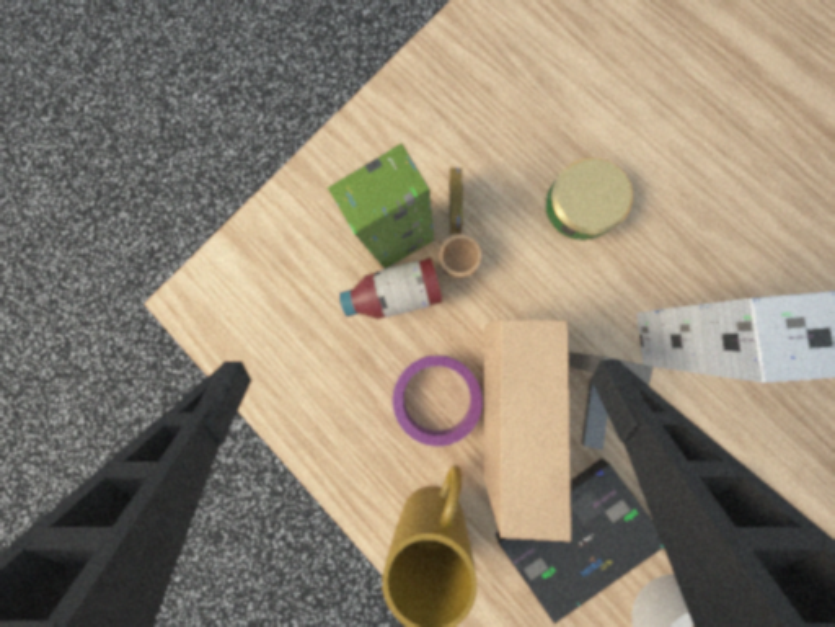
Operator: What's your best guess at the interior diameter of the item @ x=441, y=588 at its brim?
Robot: 7.1 centimeters
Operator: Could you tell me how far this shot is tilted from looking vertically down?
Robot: 6 degrees
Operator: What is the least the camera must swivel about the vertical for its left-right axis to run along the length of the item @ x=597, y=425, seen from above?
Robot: 81 degrees
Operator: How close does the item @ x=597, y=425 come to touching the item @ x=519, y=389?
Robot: 5.2 centimeters
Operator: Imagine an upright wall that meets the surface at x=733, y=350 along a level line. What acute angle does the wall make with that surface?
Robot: 0 degrees
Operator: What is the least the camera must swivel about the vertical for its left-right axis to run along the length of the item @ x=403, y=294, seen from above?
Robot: 14 degrees
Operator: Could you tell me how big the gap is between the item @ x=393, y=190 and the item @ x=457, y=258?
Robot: 1.7 centimeters
